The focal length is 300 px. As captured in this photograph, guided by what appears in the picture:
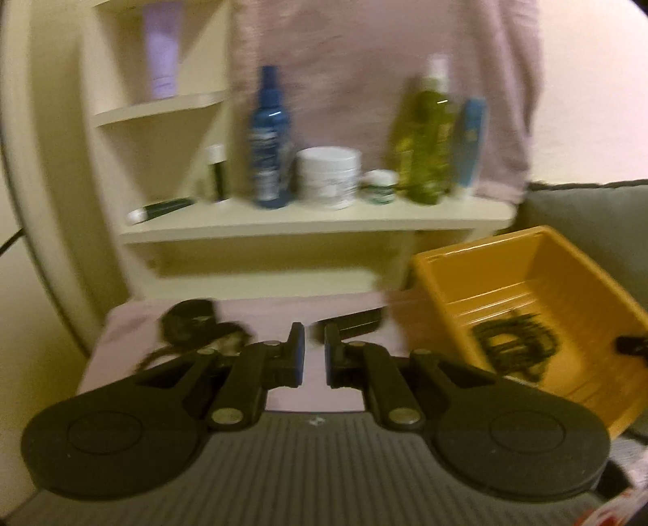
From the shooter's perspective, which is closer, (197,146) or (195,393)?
(195,393)

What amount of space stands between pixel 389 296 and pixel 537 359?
18.7 cm

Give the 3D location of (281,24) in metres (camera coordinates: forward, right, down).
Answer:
(0.252, -0.038, -0.249)

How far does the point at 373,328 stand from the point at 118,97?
1.207ft

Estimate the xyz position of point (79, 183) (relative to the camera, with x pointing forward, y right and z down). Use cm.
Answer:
(31.6, -33.2, -10.3)

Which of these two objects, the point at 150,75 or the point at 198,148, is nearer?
the point at 150,75

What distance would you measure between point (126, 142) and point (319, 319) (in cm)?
29.2

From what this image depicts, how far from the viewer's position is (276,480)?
4.1 cm

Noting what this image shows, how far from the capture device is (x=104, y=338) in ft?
0.858

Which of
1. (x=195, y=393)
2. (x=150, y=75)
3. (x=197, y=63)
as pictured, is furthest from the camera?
(x=197, y=63)

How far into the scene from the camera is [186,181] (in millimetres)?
344

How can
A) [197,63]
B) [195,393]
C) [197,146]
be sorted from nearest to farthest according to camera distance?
1. [195,393]
2. [197,63]
3. [197,146]

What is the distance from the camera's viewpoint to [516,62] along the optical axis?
0.282 metres

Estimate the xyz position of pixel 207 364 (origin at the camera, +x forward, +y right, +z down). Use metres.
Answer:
(0.081, -0.033, 0.032)

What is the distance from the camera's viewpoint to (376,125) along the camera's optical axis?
32.4 centimetres

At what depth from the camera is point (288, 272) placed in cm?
39.4

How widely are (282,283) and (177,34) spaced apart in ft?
1.036

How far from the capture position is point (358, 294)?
34.7 centimetres

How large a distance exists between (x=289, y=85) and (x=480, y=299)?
333 millimetres

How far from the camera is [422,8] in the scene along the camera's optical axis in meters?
0.246

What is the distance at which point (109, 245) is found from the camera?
384 mm

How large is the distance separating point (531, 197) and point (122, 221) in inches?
21.99

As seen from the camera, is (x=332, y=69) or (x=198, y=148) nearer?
(x=332, y=69)
